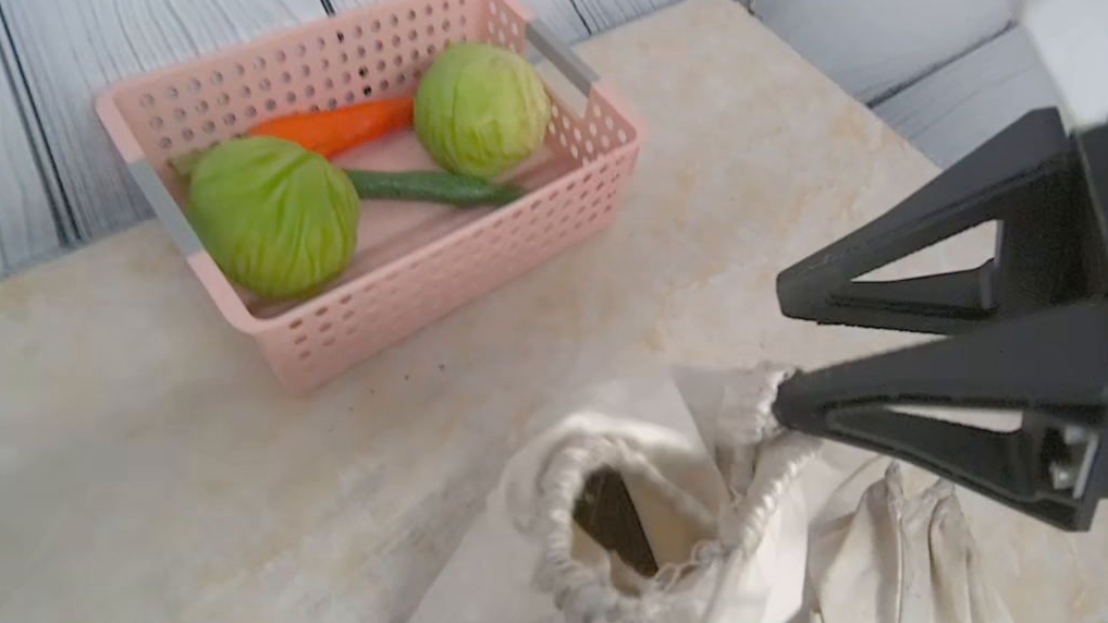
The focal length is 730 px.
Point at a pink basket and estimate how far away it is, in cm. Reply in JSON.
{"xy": [440, 255], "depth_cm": 43.5}
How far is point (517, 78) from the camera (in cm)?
50.8
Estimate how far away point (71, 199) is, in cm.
47.5
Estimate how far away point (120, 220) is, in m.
0.50
